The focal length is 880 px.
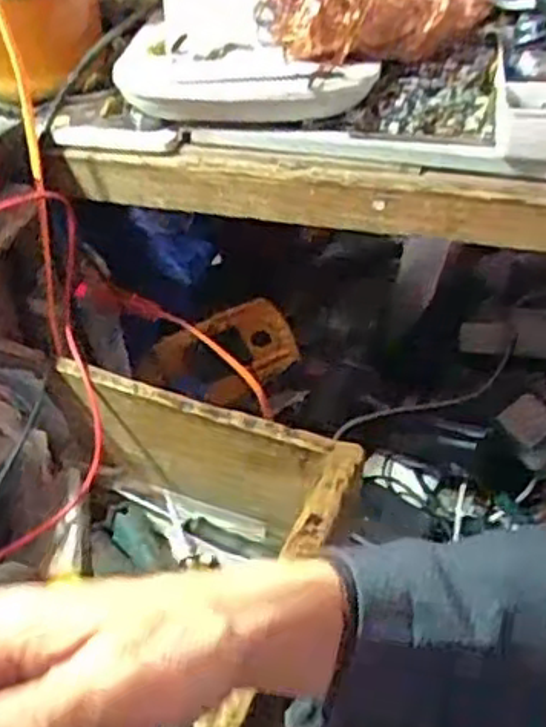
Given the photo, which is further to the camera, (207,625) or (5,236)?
(5,236)

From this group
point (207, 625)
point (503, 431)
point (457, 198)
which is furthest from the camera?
point (503, 431)

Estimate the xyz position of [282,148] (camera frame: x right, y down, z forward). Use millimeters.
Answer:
(4, -131, 561)

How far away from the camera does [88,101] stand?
619 mm

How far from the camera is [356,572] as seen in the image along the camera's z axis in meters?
0.343

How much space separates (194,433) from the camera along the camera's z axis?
550 millimetres

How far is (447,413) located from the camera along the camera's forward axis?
812mm

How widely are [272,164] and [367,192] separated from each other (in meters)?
0.062

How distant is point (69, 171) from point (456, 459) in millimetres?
419

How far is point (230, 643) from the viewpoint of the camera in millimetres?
287

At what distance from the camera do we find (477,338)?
35.74 inches

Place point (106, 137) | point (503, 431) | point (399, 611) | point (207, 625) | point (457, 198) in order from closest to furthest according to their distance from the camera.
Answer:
1. point (207, 625)
2. point (399, 611)
3. point (457, 198)
4. point (106, 137)
5. point (503, 431)

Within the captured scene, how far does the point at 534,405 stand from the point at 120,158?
430mm

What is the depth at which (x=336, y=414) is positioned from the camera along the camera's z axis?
865 millimetres

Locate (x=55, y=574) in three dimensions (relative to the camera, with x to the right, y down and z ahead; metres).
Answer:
(-0.134, 0.131, 0.526)

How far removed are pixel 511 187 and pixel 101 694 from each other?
373mm

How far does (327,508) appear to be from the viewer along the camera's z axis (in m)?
0.479

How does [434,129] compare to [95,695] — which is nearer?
[95,695]

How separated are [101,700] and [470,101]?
0.439 meters

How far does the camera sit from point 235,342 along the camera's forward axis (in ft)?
3.044

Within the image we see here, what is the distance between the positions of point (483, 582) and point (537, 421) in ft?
1.457

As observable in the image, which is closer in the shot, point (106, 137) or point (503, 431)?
point (106, 137)

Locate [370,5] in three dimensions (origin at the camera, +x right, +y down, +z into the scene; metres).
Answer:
(0.055, -0.210, 0.556)
